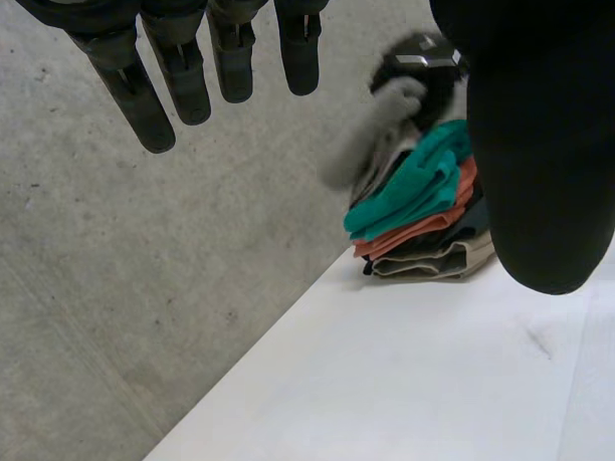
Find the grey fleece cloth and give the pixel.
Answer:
(376,131)

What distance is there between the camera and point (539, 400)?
33.0cm

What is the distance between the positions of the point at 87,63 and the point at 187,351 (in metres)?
0.506

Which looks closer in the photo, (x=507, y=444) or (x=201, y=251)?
(x=507, y=444)

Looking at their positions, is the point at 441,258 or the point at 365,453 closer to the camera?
the point at 365,453

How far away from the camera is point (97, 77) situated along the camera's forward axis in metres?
0.658

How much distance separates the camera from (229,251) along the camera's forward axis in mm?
759

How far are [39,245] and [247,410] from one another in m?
0.379

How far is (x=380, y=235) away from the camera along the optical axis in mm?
616

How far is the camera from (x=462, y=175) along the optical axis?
0.557 meters

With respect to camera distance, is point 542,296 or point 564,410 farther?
point 542,296

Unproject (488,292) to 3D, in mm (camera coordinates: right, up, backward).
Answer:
(231, -80, -498)

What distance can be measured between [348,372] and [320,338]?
4.95 inches

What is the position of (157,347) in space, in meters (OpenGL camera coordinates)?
(-0.245, -0.191, -0.641)

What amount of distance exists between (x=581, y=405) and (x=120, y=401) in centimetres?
58.9

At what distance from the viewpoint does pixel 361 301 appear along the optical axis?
0.665 meters

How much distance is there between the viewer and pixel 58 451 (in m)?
0.533

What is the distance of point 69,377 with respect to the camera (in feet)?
1.825
